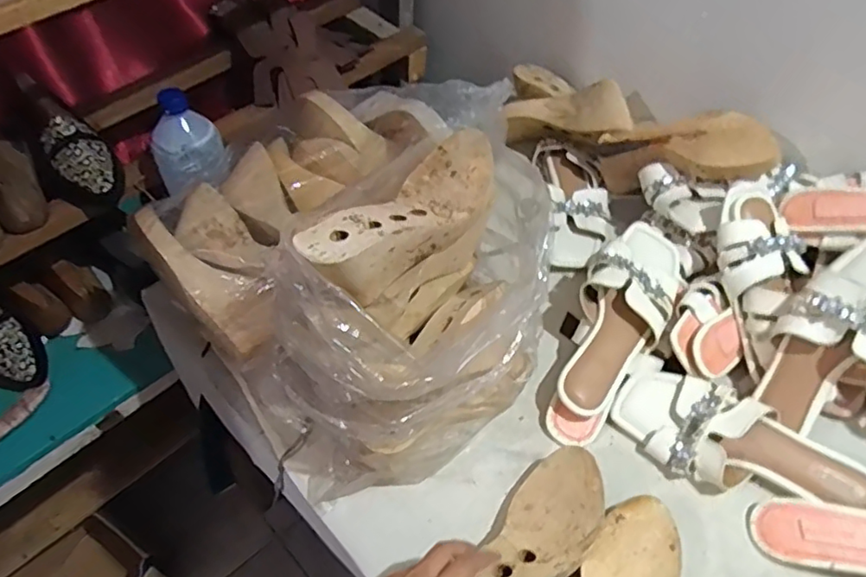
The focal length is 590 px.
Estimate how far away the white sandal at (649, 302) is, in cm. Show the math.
Opposite edges: (654, 227), (580, 415)
True size ≈ 22.2 cm
Apparent size = √((654 - 580)² + (415 - 227)²) = 202 px
Depth = focal length × true size / apparent size = 590 × 22.2 / 202 = 64.8 cm
